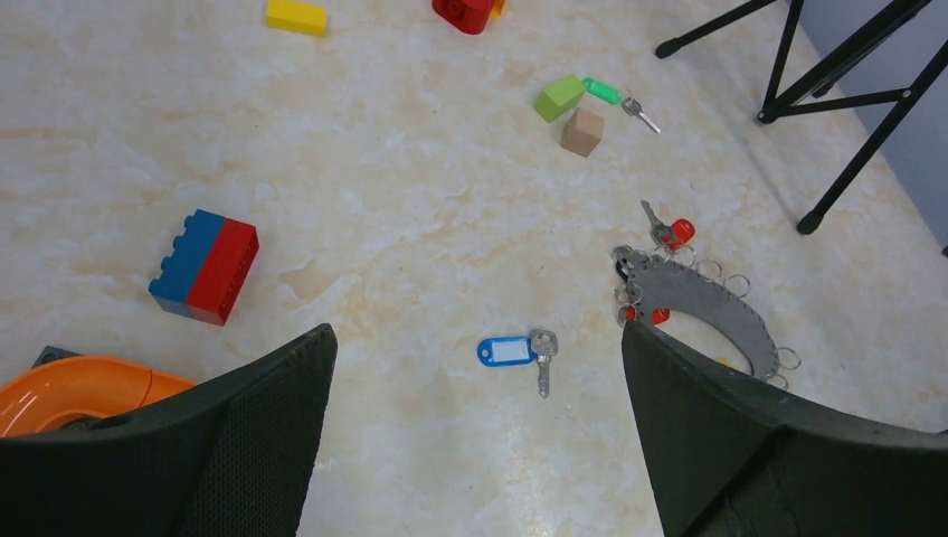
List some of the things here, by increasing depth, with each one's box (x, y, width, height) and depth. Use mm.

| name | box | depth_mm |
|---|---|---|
| red plastic toy | [186, 219, 73, 107] | 297 |
| blue and red block | [149, 209, 110, 117] | 301 |
| key with blue tag | [477, 336, 60, 31] | 373 |
| gray key holder | [613, 246, 187, 143] | 448 |
| wooden cube | [561, 107, 44, 50] | 460 |
| key with red tag | [641, 200, 54, 52] | 476 |
| green cube | [534, 74, 52, 49] | 477 |
| black metal tripod | [655, 0, 293, 235] | 530 |

